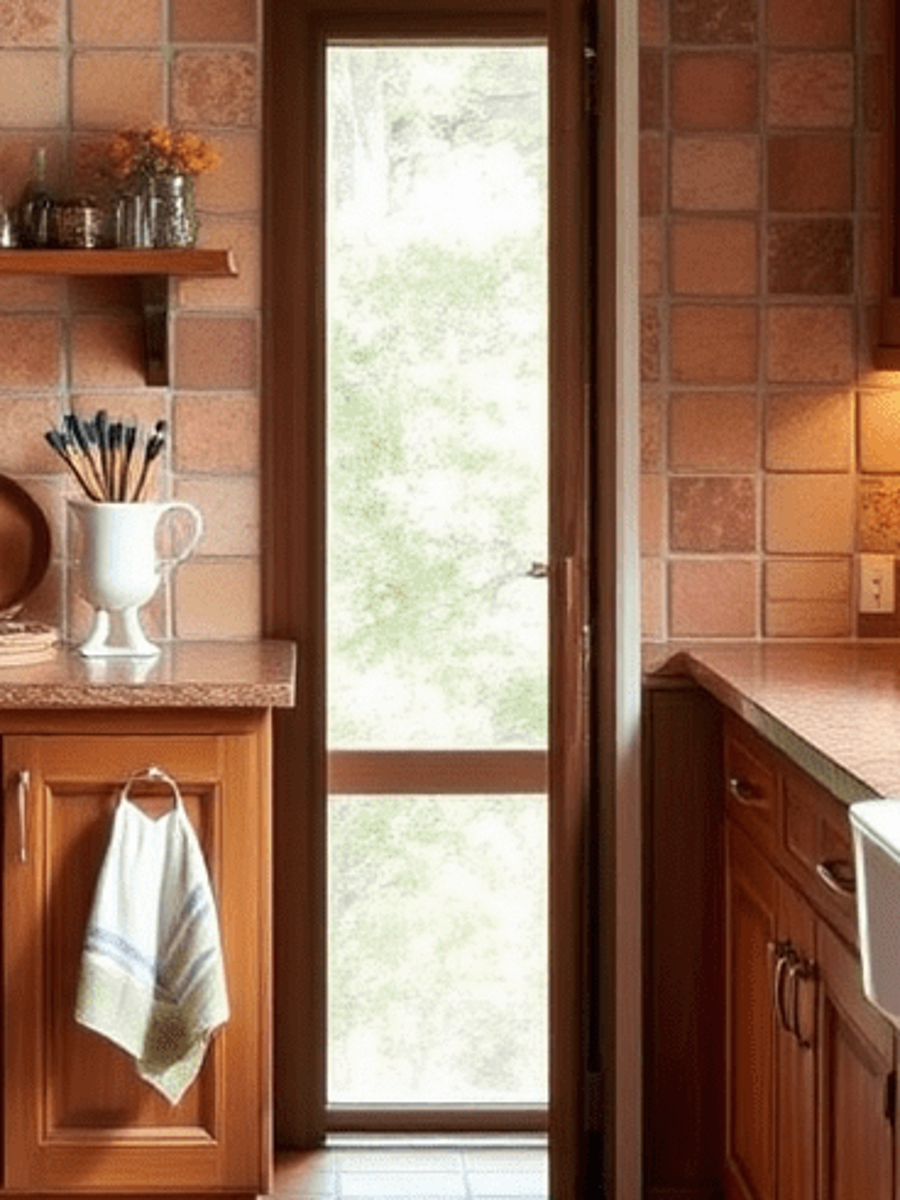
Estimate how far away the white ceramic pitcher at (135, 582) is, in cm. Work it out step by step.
Edge pixels: (144, 501), (144, 659)
Physical size: about 24.9 cm
Size in pixels = 659 - 501 = 158 px
Focal length: about 3100 px
Distance from the camera = focal length * physical size / size in pixels = 3100 * 24.9 / 158 = 488.5 cm
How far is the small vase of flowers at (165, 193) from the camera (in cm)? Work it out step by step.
Edge pixels: (159, 124), (159, 249)
Physical size: about 19.6 cm
Size in pixels = 249 - 124 = 125 px
Distance from the camera = focal length * physical size / size in pixels = 3100 * 19.6 / 125 = 486.1 cm
